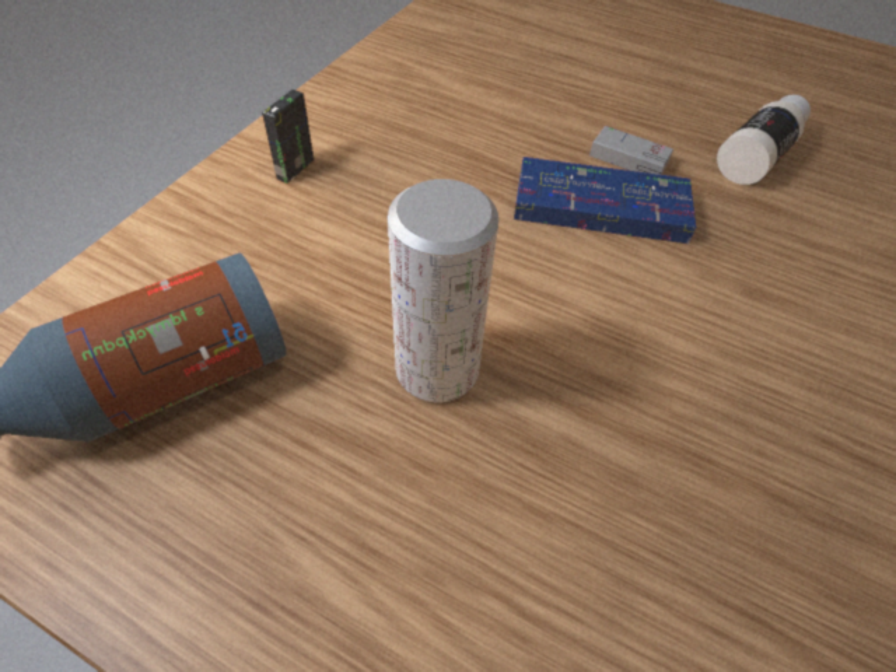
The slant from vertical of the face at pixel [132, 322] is 78 deg.
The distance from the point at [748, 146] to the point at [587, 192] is 14.2 centimeters.
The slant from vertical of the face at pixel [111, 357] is 54 deg.
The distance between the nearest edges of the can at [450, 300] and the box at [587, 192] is 13.0 centimeters.
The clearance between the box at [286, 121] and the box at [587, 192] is 17.4 centimeters.
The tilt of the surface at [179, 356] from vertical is 33 deg.
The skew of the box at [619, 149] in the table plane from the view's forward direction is 63 deg.
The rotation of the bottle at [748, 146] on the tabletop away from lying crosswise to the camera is 48 deg.
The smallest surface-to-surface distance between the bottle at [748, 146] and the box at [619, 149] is 3.6 centimeters.
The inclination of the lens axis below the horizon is 52 deg.
